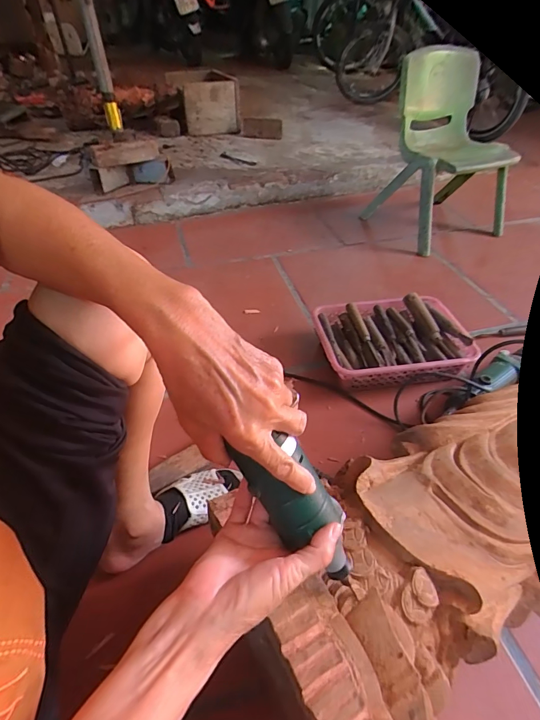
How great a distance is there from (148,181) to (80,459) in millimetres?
1434

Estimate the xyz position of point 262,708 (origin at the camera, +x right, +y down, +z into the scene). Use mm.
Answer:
(-9, 419, 479)

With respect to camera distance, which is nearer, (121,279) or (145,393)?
(121,279)

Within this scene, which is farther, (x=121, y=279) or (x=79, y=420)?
(x=79, y=420)

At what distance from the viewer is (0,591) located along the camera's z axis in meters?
0.286

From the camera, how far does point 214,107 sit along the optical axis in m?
2.000

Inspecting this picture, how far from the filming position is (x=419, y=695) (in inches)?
13.51

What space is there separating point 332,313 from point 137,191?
39.63 inches

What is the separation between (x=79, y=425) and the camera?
35.2cm

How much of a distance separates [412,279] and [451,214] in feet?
1.959

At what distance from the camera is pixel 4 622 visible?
0.278 meters

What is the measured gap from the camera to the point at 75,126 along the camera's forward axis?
85.57 inches

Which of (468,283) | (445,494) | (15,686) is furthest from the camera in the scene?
(468,283)

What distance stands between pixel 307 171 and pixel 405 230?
466 mm

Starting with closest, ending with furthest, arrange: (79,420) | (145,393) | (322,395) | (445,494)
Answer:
(79,420) < (145,393) < (445,494) < (322,395)

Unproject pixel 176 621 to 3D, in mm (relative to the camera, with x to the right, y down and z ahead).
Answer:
(-66, 185, 282)

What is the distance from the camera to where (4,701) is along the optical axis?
0.784 ft

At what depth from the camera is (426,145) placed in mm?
1312

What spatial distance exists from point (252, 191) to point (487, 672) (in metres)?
1.483

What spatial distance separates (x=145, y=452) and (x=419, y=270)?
40.36 inches

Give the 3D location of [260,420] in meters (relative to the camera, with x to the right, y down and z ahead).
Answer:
(-0.006, 0.041, 0.271)

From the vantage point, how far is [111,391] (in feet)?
1.204

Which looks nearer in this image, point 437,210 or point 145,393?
point 145,393
